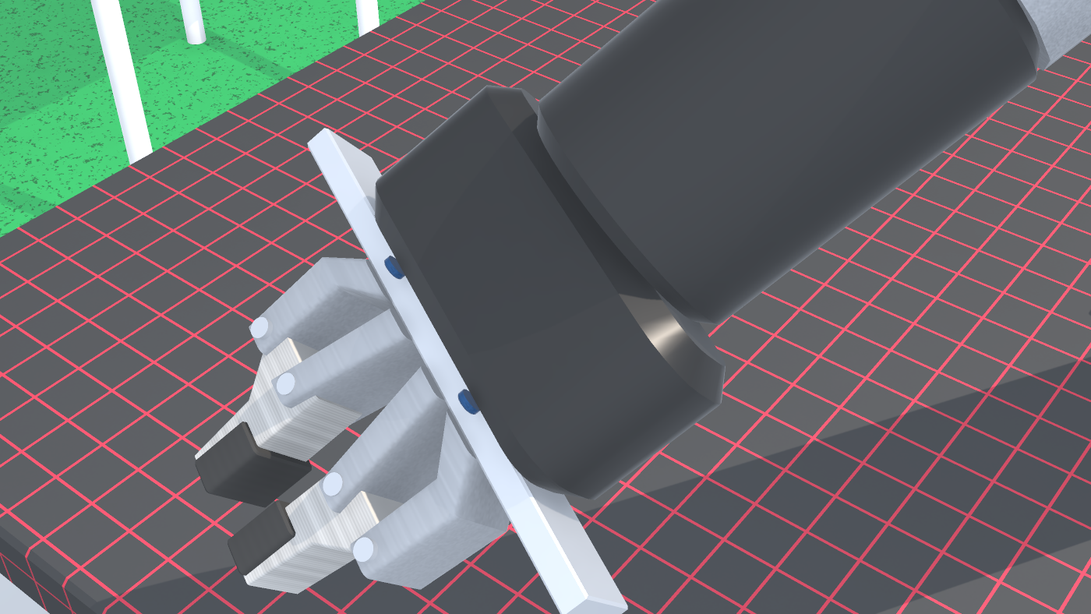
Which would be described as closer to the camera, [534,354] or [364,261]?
[534,354]

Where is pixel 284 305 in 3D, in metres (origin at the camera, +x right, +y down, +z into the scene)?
(-0.053, 0.000, 0.278)

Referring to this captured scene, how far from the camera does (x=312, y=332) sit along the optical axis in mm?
280

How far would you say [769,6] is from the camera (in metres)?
0.225

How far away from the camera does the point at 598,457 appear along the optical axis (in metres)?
0.238

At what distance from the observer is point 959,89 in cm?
22.6

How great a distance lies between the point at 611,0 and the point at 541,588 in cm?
35.8

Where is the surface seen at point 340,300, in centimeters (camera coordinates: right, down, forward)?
(-4.2, -0.1, 27.7)

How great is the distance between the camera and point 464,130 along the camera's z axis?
262mm

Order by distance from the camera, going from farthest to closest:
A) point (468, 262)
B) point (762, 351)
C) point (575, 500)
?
1. point (762, 351)
2. point (575, 500)
3. point (468, 262)

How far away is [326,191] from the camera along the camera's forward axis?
540 mm

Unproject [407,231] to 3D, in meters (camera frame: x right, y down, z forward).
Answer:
(-0.026, -0.014, 0.261)

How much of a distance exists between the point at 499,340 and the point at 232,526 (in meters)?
0.194

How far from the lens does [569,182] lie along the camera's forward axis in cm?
23.6

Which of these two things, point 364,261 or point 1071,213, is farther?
point 1071,213

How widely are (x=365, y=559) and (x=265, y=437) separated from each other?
0.039 m

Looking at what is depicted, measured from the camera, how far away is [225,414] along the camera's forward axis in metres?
0.444

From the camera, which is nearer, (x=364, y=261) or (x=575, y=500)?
(x=364, y=261)

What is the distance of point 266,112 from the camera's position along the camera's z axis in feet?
1.920

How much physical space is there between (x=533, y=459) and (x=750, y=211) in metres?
0.057

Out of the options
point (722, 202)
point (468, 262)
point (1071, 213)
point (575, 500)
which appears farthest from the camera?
point (1071, 213)

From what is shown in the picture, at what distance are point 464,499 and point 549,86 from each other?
37.9 centimetres

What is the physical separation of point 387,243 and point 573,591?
0.080 metres
